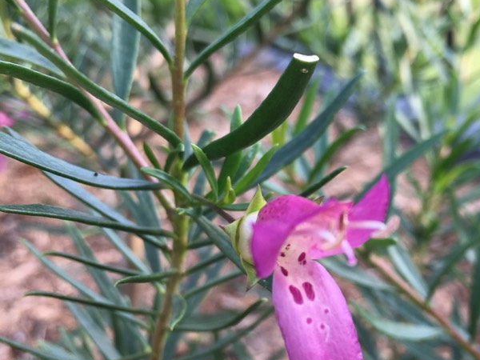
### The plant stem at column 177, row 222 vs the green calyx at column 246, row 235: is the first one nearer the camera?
No

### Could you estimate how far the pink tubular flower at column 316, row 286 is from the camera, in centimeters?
Approximately 16.5 cm.

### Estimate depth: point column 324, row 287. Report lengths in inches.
6.5 in.

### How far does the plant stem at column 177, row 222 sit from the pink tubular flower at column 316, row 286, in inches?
Straight line: 1.6 in.

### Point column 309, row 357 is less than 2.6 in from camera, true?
No

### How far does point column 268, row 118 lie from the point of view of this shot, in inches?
Estimated at 6.7 in.

